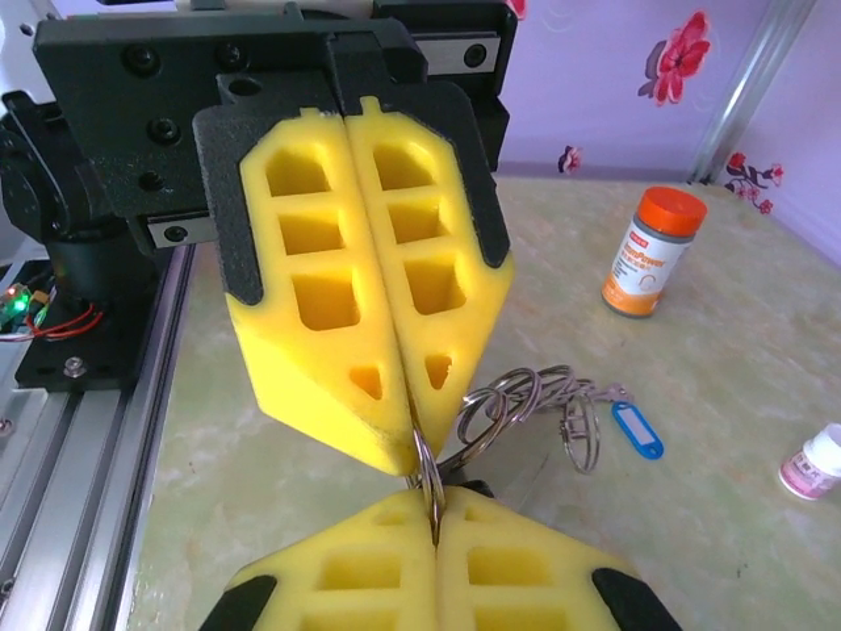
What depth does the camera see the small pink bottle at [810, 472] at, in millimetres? 333
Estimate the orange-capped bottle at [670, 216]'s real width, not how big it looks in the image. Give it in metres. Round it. 0.05
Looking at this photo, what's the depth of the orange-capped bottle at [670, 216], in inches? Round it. 16
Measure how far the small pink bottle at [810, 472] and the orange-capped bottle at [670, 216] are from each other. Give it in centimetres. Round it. 20
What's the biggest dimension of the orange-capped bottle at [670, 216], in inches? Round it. 5
